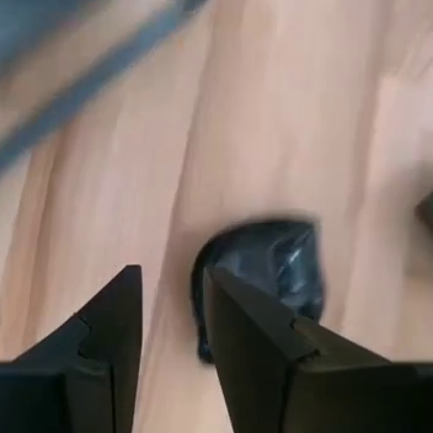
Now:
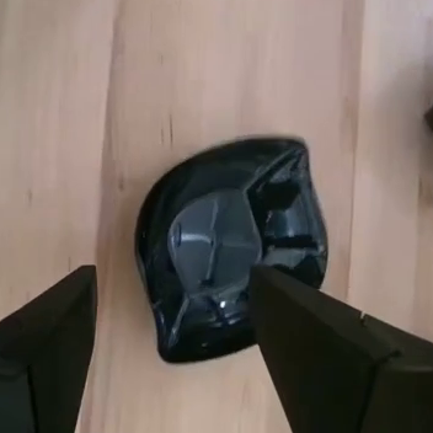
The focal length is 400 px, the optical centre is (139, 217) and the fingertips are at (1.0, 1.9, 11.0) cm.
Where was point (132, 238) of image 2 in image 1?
[188, 277]
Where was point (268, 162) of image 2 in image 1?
[287, 236]
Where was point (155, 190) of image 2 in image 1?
[206, 248]
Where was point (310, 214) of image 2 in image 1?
[314, 274]
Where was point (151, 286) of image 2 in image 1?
[198, 307]
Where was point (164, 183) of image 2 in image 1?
[213, 245]
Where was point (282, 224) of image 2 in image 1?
[293, 279]
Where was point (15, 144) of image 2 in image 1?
[114, 201]
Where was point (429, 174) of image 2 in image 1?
[417, 254]
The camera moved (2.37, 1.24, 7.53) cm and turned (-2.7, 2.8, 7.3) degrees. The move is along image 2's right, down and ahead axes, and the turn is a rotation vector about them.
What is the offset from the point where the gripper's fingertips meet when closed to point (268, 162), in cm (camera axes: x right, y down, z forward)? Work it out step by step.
Match in image 1: (287, 236)
Lens distortion: small
Corrected for the turn = (287, 236) rotated by (2.7, -2.8, -7.3) degrees = (265, 200)
Parallax in y = 200 - 162 = 38 px
Pixels from centre = 200 - 217 = -17 px
Depth = (focal length × move down - pixels from centre × move ahead) / parallax = (400 × 1.24 - (-17) × 7.53) / 38 = (496 - (-128.01)) / 38 = 624.01 / 38 = 16.4 cm
Right of the camera = (x - centre x) × depth / focal length = (268 - 139) × 16.4 / 400 = 5.3 cm
Down from the camera = (y - centre y) × depth / focal length = (162 - 217) × 16.4 / 400 = -2.3 cm
From the fingertips = (right, down, depth) - fingertips = (5.3, -2.3, 16.4) - (1.0, 1.9, 11.0) = (4.3, -4.2, 5.4) cm
Between the fingers? no
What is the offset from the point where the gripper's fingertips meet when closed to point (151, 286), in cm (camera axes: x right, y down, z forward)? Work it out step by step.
Match in image 1: (198, 307)
Lens distortion: small
Corrected for the turn = (198, 307) rotated by (2.7, -2.8, -7.3) degrees = (187, 280)
Parallax in x = 187 - 151 = 36 px
Pixels from centre = 187 - 139 = 48 px
Depth = (focal length × move right - pixels from centre × move ahead) / parallax = (400 × 2.37 - 48 × 7.53) / 36 = (948 - 361.44) / 36 = 586.56 / 36 = 16.3 cm
Right of the camera = (x - centre x) × depth / focal length = (151 - 139) × 16.3 / 400 = 0.5 cm
Down from the camera = (y - centre y) × depth / focal length = (286 - 217) × 16.3 / 400 = 2.8 cm
From the fingertips = (right, down, depth) - fingertips = (0.5, 2.8, 16.3) - (1.0, 1.9, 11.0) = (-0.5, 0.9, 5.3) cm
Between the fingers? no
